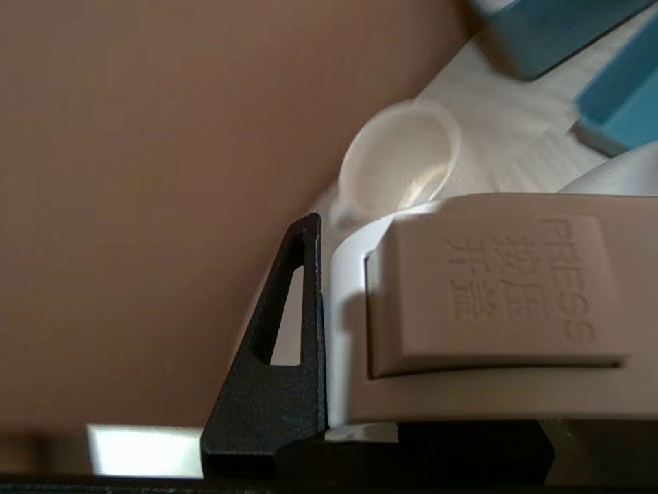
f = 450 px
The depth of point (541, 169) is 14 inches.
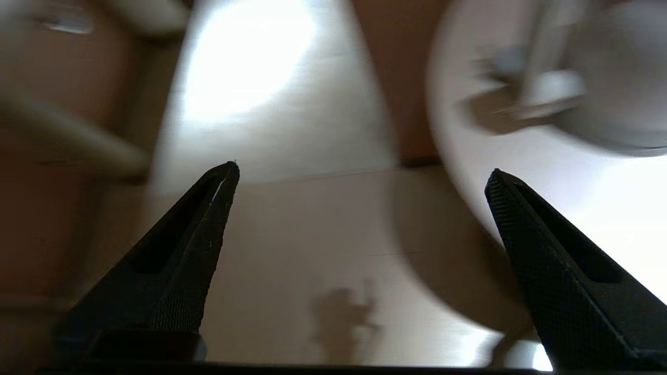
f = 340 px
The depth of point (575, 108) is 12 inches.
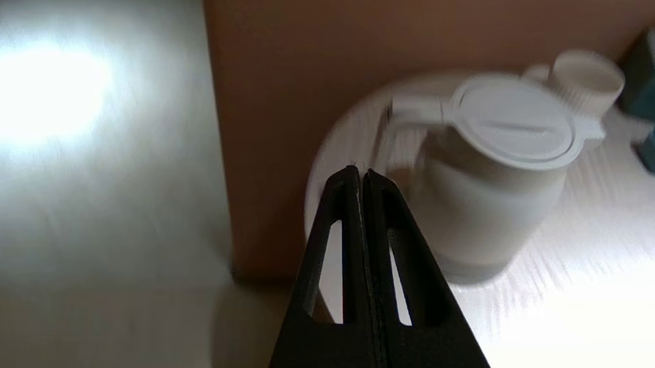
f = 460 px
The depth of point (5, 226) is 56 inches.
